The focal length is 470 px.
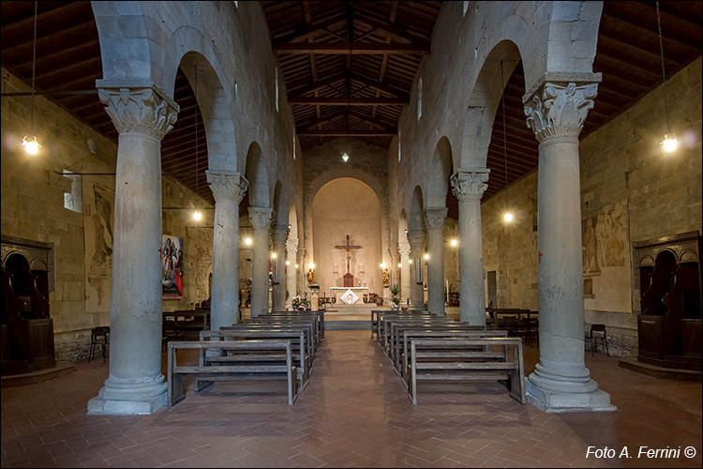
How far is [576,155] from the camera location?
6297mm

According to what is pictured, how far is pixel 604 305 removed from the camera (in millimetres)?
11531

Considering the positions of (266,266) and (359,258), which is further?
(359,258)

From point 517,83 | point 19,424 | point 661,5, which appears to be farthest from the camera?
point 517,83

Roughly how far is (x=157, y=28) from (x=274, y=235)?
46.8ft

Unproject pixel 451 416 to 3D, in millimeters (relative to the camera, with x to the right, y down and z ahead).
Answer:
(1213, 2216, 5672)

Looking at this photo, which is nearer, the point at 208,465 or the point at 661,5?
the point at 208,465

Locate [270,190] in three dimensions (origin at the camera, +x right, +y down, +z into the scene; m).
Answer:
(-2.65, -1.43, 15.27)

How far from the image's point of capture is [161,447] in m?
4.67

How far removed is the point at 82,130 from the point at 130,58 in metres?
6.85

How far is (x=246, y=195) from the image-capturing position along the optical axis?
21766 millimetres

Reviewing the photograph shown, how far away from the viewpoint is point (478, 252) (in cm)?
1079

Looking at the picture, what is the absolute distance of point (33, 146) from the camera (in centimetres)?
733

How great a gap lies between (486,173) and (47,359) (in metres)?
10.1

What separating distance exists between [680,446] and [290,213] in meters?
19.1

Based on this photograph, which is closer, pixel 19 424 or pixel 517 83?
pixel 19 424

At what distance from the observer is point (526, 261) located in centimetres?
1702

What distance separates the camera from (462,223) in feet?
35.9

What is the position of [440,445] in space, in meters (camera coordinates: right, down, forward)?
(0.90, 2.13, 4.71)

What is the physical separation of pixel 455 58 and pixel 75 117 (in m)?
9.54

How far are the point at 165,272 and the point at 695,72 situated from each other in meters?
16.2

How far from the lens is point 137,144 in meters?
6.12

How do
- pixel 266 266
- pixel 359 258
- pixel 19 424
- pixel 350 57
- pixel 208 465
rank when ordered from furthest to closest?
1. pixel 359 258
2. pixel 350 57
3. pixel 266 266
4. pixel 19 424
5. pixel 208 465
